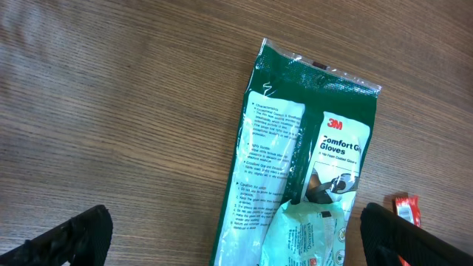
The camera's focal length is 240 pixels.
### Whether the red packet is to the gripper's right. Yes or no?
yes

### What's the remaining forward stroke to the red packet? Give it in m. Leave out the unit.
0.128

